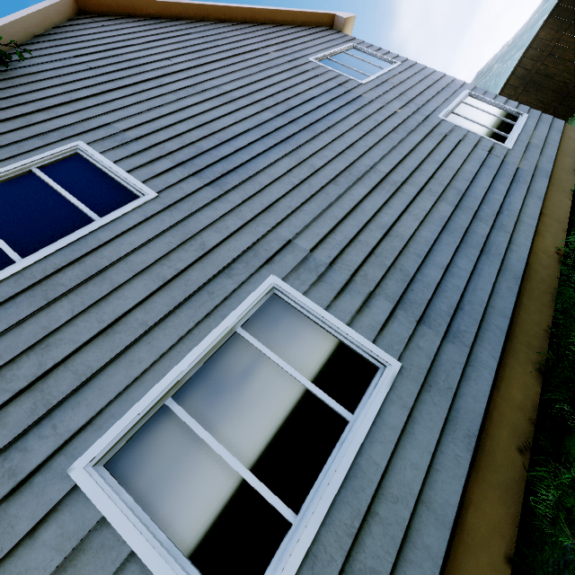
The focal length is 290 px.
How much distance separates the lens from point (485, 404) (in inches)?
91.7

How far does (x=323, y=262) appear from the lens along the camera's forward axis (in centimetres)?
295

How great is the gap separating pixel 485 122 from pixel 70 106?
23.4 ft

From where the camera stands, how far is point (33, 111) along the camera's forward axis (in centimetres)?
371

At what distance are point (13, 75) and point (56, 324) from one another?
4.40 metres

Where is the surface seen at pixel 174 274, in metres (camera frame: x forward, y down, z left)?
(2.61, -0.12, 1.02)

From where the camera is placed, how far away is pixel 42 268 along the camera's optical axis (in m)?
2.47

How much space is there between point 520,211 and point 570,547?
12.6 feet

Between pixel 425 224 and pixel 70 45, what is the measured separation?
6.52 m

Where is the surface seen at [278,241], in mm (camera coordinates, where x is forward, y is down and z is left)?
(3033, -488, 90)

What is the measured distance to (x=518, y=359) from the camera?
8.68 ft

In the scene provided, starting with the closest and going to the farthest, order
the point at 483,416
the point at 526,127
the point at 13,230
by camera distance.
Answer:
the point at 483,416, the point at 13,230, the point at 526,127

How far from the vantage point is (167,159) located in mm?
3553

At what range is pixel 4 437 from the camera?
178 cm

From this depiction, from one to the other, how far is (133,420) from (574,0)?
12171 millimetres

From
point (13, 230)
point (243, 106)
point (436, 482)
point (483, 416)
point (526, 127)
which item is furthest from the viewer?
point (526, 127)

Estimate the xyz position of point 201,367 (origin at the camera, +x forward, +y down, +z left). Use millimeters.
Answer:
(2240, 627, 669)

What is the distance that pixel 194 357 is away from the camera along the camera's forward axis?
7.27ft

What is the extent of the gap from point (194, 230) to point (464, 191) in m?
3.70

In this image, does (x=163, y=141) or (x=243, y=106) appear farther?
(x=243, y=106)

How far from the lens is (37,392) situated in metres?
1.95

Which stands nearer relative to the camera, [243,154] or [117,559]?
[117,559]

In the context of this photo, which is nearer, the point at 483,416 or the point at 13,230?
the point at 483,416
